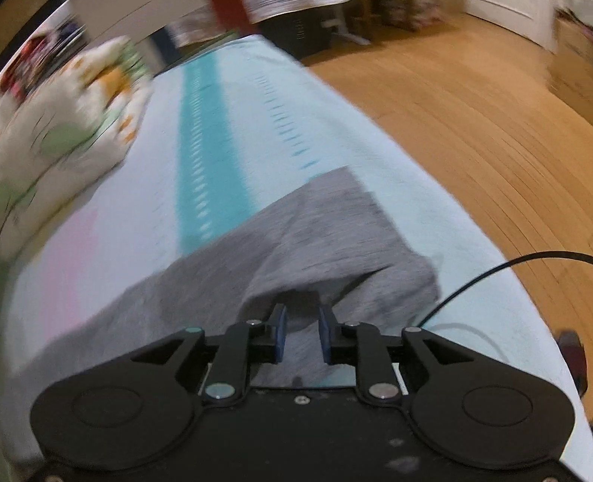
### Estimate the distance from the camera to the point at <477, 199>. Reply in plain English.
67.5cm.

### Estimate the distance from the camera to the point at <144, 418>. Reply in plain English.
4.2cm.

### Estimate the distance from the camera to the point at <338, 162>. Reply in plain English.
34.7cm.

### Estimate the distance from the camera to the point at <106, 263>. Reply in plain English.
37.5cm.

### Estimate the distance from the camera to the point at <393, 209>. Reply in plain English.
29.0cm.

### Estimate the distance from the camera to the point at <185, 200>. Reply in plain English.
39.0cm.

### How far from the camera would you say the point at <370, 359> is? Reply in plain English.
6.9cm or so.

### How far is the point at <185, 200> away from the point at <106, 263>? Reply in plain English.
They're about 17.6cm apart.

